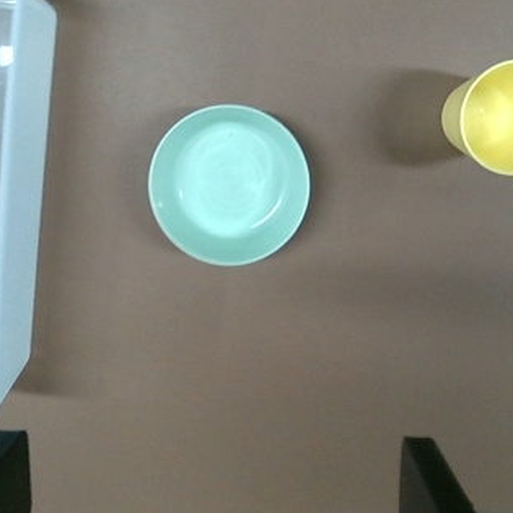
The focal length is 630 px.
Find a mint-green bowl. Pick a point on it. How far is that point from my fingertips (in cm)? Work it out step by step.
Where the fingertips would meet: pixel (216, 471), depth ~ 16.4 cm
Mint-green bowl: pixel (227, 170), depth ~ 51.0 cm
Forward = object depth - fingertip depth = 51.0 - 16.4 = 34.6 cm
Right of the fingertips ~ -1.3 cm
Down from the fingertips ~ -11.3 cm
Distance = sqrt(forward**2 + right**2 + down**2) = sqrt(34.6**2 + (-1.3)**2 + (-11.3)**2) = 36.4 cm
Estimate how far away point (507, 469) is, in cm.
55.9
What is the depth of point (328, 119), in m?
0.50
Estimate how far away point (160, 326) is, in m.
0.54
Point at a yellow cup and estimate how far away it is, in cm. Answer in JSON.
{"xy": [508, 116], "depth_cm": 49.2}
